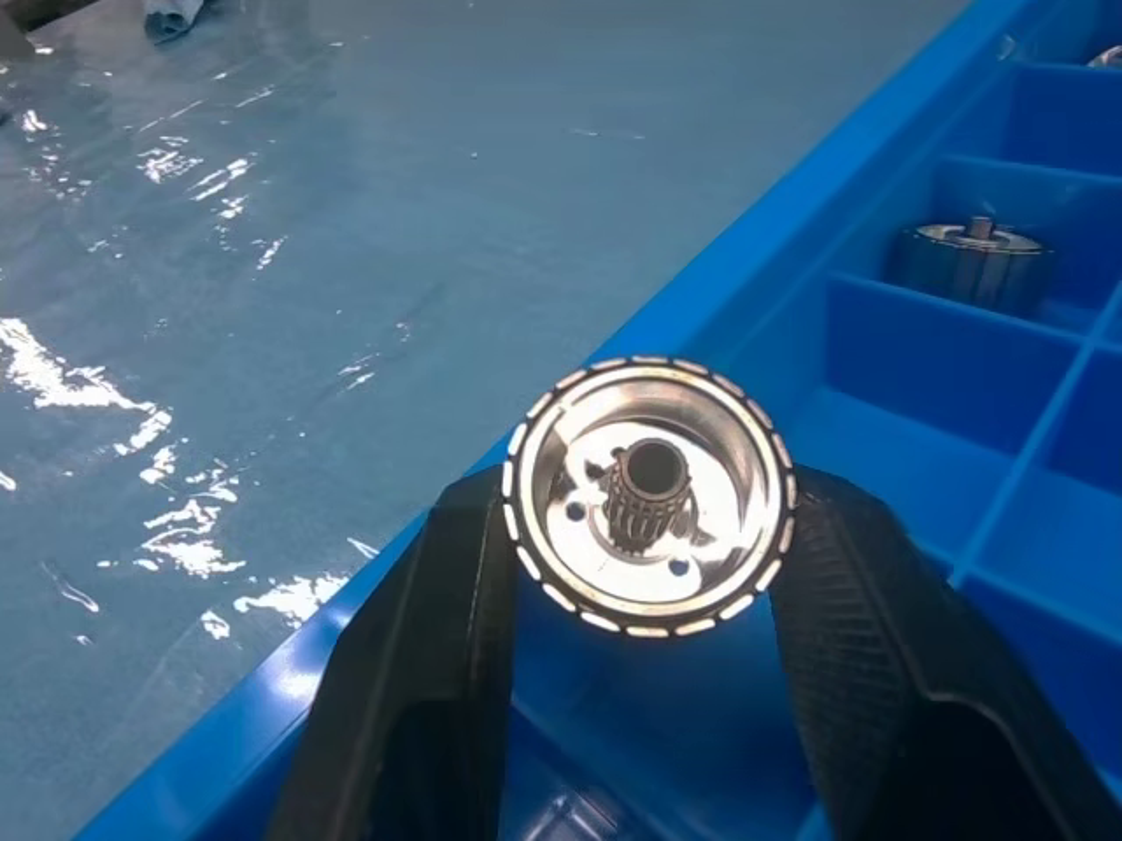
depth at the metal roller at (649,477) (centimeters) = 9
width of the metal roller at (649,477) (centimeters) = 4
